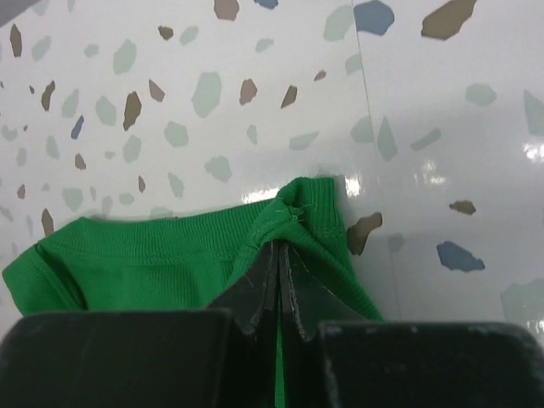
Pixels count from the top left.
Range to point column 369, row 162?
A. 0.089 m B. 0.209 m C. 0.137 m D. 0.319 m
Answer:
C
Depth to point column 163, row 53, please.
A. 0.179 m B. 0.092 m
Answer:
A
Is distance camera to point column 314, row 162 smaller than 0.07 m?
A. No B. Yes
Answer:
A
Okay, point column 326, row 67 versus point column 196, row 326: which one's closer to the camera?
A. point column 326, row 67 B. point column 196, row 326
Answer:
B
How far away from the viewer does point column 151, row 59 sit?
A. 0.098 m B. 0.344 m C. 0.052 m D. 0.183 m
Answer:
D
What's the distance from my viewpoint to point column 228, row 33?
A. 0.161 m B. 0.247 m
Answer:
A
